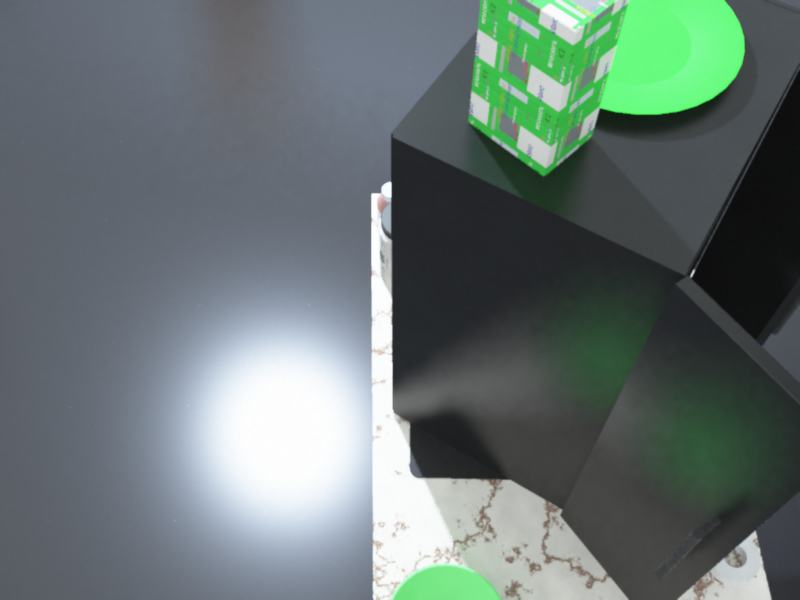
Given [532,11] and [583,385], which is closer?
[532,11]

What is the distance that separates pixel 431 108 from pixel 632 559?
0.616m

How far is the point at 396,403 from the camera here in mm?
1273

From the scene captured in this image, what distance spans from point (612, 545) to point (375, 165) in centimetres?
167.0

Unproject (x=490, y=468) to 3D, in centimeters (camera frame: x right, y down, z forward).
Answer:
(12.8, 23.9, 126.3)

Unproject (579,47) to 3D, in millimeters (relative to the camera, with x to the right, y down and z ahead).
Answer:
(133, -188, 662)

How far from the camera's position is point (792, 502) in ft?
6.793

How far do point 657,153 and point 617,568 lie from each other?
0.592 m

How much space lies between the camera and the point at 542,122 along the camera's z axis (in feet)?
2.406

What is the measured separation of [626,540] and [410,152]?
56.6 centimetres

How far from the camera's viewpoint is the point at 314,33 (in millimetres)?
2886

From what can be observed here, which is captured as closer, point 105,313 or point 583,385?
point 583,385

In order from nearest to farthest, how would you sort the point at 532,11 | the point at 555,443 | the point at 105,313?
1. the point at 532,11
2. the point at 555,443
3. the point at 105,313

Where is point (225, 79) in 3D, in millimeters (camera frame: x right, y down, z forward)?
(-544, -687, 2775)

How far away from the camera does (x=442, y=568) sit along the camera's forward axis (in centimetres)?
115.0

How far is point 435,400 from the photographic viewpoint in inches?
46.85

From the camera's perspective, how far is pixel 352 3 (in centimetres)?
296.3

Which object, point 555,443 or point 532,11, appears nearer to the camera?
point 532,11

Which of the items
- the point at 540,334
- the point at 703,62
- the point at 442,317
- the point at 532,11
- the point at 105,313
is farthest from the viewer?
the point at 105,313

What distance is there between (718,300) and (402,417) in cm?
46.8

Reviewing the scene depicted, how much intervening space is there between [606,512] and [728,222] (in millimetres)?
401

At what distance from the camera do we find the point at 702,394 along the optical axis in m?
0.772

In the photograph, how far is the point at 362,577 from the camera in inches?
77.73
